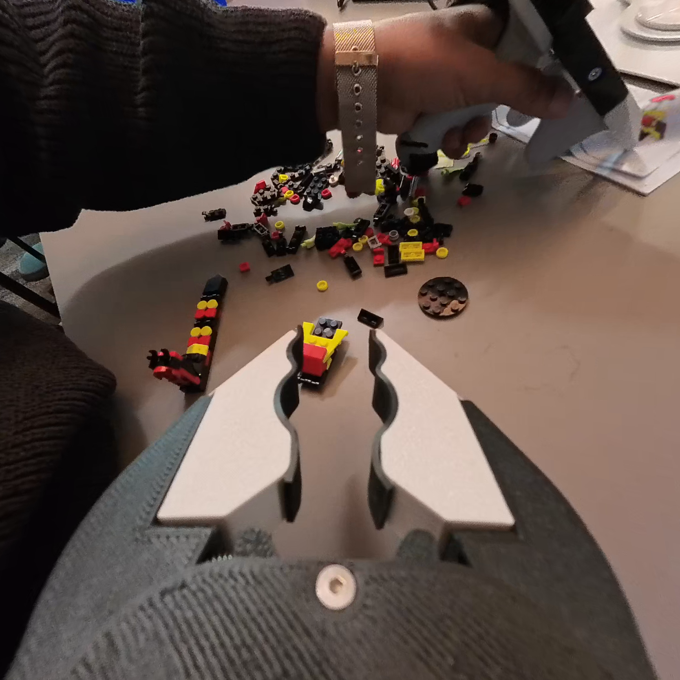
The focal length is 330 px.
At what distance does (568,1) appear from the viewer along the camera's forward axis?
169 mm

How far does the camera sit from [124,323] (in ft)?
0.897

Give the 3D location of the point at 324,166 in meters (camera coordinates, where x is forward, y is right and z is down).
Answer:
(0.314, -0.014, -0.158)

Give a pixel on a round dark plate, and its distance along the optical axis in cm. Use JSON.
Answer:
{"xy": [443, 296], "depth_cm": 22.1}

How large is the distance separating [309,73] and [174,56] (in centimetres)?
7.4

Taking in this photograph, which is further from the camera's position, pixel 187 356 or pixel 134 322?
pixel 134 322

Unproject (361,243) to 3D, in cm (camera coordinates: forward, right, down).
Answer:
(26.1, 1.7, -7.3)

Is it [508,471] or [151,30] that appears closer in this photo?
[508,471]

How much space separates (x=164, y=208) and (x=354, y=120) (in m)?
0.234

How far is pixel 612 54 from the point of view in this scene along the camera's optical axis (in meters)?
0.310

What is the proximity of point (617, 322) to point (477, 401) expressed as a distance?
9.3 cm

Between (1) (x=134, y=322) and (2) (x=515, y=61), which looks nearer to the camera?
(2) (x=515, y=61)

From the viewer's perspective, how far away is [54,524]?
0.175 metres

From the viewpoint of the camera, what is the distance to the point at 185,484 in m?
0.067

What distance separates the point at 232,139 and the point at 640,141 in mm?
296

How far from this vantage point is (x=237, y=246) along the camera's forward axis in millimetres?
294

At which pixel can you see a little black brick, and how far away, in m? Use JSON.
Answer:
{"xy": [369, 319], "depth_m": 0.226}

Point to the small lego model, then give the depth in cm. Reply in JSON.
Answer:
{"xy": [319, 356], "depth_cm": 19.7}

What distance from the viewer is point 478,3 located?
0.198 m

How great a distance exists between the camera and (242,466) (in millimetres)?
71
